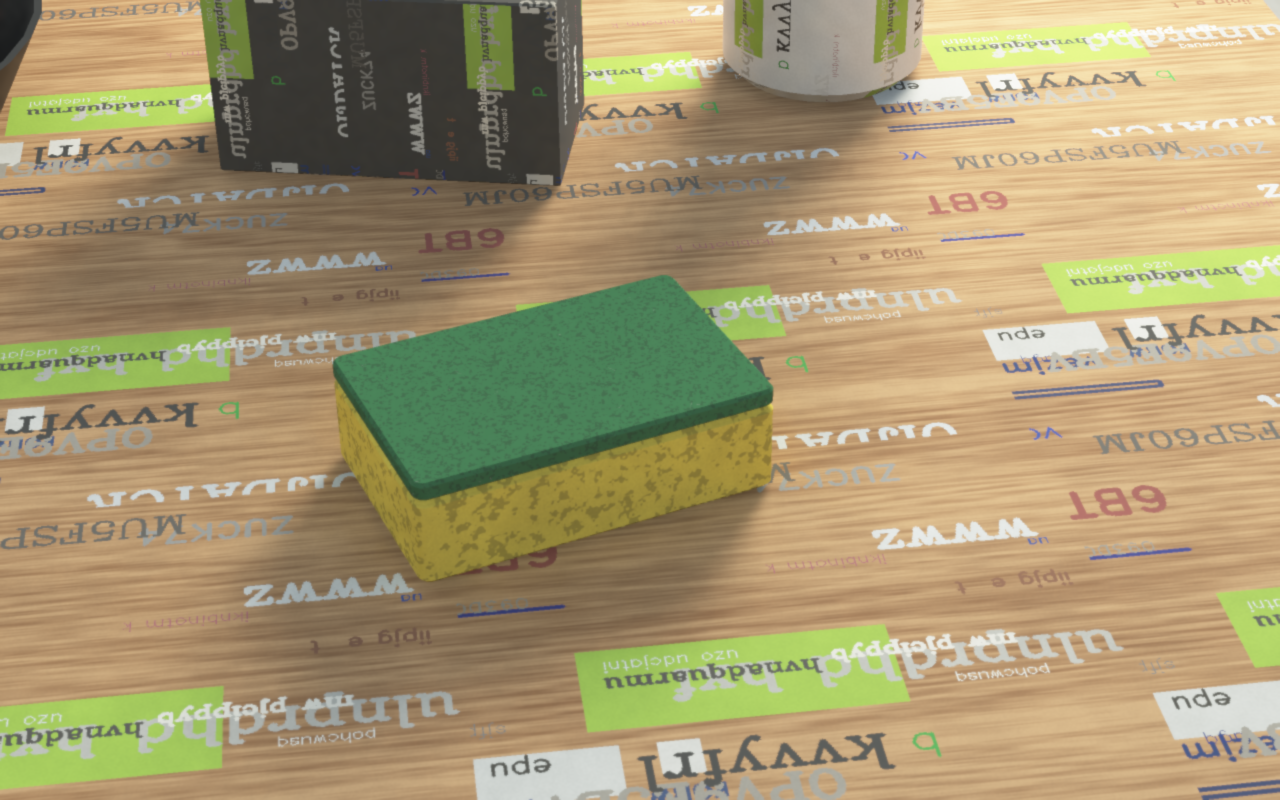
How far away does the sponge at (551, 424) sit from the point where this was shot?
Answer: Around 67.6 centimetres.
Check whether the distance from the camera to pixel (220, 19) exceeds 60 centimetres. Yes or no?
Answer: Yes.
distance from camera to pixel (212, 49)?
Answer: Around 84.8 centimetres.
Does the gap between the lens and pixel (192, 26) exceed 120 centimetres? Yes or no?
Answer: No.
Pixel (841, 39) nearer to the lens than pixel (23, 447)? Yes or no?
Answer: No.
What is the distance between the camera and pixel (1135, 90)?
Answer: Around 92.3 centimetres.
